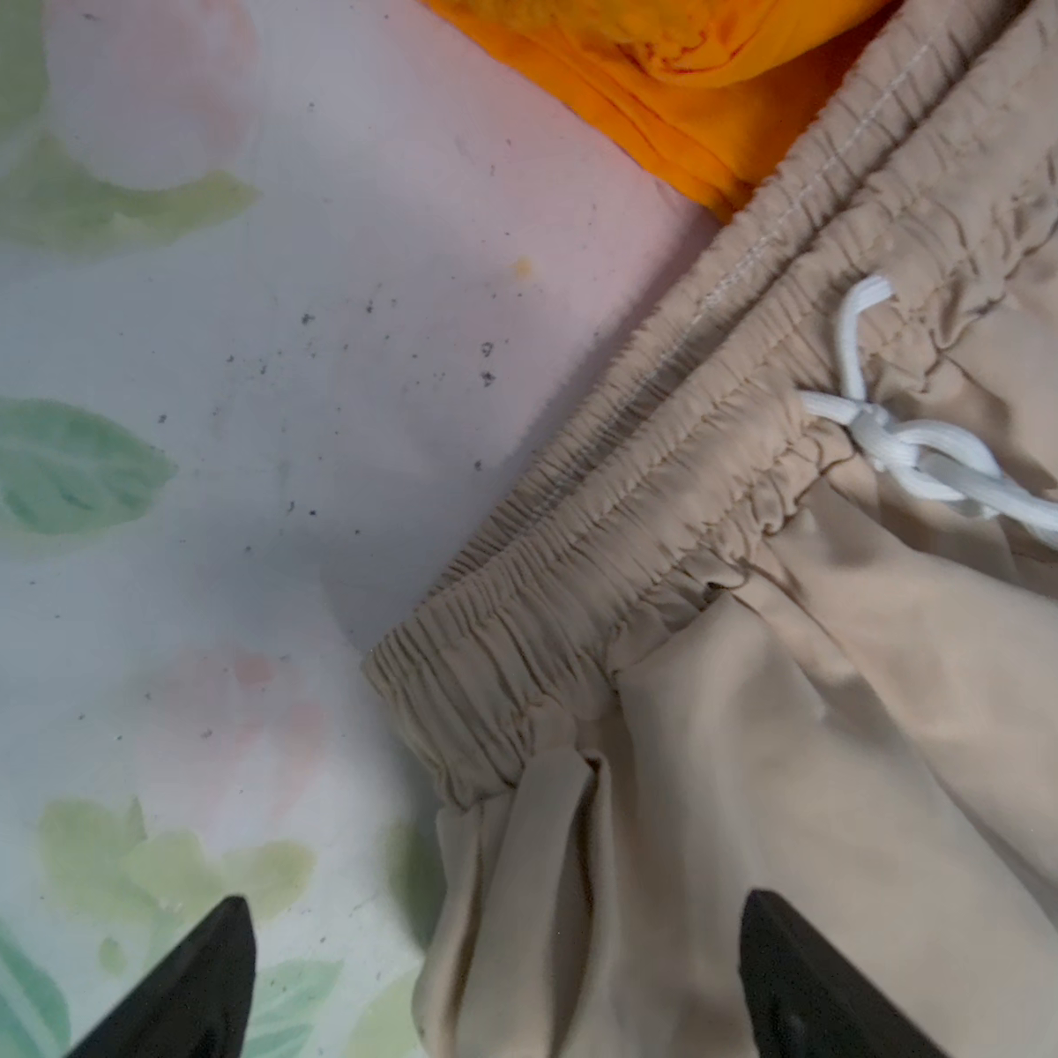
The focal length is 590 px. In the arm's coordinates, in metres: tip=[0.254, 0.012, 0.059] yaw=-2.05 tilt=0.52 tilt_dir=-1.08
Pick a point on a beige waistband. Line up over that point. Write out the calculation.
Beige waistband: at (932, 178)
Where the gripper would land: (428, 795)
Offset right in the image ≈ 0.118 m
Offset up in the image ≈ 0.138 m
Image right, in the arm's axes = (cos(yaw), sin(yaw)) = (cos(-2.05), sin(-2.05)) = (-0.461, -0.887)
Image up, in the arm's axes = (-sin(yaw), cos(yaw)) = (0.887, -0.461)
Move = offset right × image right + offset up × image up = 0.118 × (-0.461, -0.887) + 0.138 × (0.887, -0.461) = (0.068, -0.168) m
New position = tip + move = (0.254, 0.012) + (0.068, -0.168) = (0.322, -0.156) m
Length of the move = √(0.068² + (-0.168)²) = 0.181 m
Lined up to begin with (within 0.02 m)? 0.181 ≥ 0.02, so no
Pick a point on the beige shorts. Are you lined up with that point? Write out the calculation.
Beige shorts: at (732, 674)
Where the gripper would land: (428, 795)
Offset right in the image ≈ 0.066 m
Offset up in the image ≈ 0.027 m
Image right, in the arm's axes = (cos(yaw), sin(yaw)) = (cos(-2.05), sin(-2.05)) = (-0.461, -0.887)
Image up, in the arm's axes = (-sin(yaw), cos(yaw)) = (0.887, -0.461)
Move = offset right × image right + offset up × image up = 0.066 × (-0.461, -0.887) + 0.027 × (0.887, -0.461) = (-0.006, -0.071) m
New position = tip + move = (0.254, 0.012) + (-0.006, -0.071) = (0.248, -0.059) m
Length of the move = √((-0.006)² + (-0.071)²) = 0.071 m
Lined up (within 0.02 m)? 0.071 ≥ 0.02, so no
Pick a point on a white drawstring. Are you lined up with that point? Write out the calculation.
White drawstring: at (932, 457)
Where the gripper would land: (428, 795)
Offset right in the image ≈ 0.122 m
Offset up in the image ≈ 0.076 m
Image right, in the arm's axes = (cos(yaw), sin(yaw)) = (cos(-2.05), sin(-2.05)) = (-0.461, -0.887)
Image up, in the arm's axes = (-sin(yaw), cos(yaw)) = (0.887, -0.461)
Move = offset right × image right + offset up × image up = 0.122 × (-0.461, -0.887) + 0.076 × (0.887, -0.461) = (0.011, -0.143) m
New position = tip + move = (0.254, 0.012) + (0.011, -0.143) = (0.265, -0.131) m
Length of the move = √(0.011² + (-0.143)²) = 0.143 m
Lined up (within 0.02 m)? 0.143 ≥ 0.02, so no
